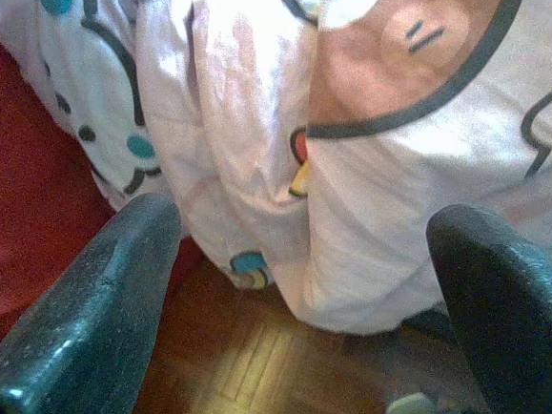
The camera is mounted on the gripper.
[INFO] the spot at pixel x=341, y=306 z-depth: 11.5 inches
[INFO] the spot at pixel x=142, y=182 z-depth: 14.4 inches
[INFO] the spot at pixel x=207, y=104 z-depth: 10.5 inches
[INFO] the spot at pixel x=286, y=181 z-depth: 10.4 inches
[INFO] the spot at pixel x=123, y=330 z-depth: 2.6 inches
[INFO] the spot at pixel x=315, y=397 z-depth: 22.3 inches
